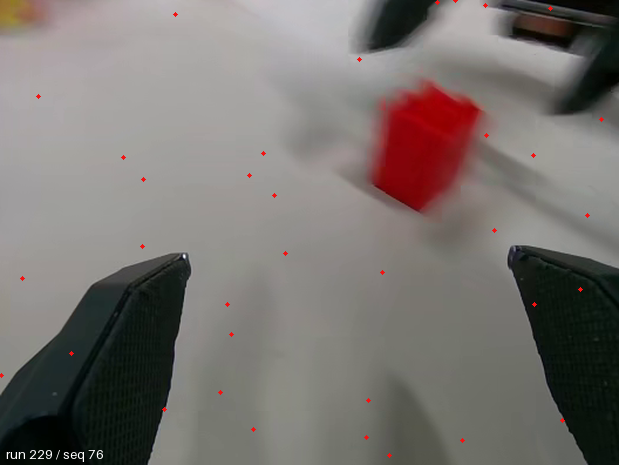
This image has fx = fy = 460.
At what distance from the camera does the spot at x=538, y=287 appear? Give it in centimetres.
9.1 cm

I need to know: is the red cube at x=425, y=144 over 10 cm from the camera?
yes

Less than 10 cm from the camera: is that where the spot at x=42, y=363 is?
yes

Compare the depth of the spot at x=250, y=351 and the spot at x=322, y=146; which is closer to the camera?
the spot at x=250, y=351

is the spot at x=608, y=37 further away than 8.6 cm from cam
yes

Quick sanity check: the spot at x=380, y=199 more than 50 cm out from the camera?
no

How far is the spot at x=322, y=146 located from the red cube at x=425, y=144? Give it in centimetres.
6.6 cm

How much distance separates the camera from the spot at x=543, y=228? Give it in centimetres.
20.1 cm

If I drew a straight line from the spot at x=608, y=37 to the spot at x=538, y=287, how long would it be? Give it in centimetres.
10.8 cm

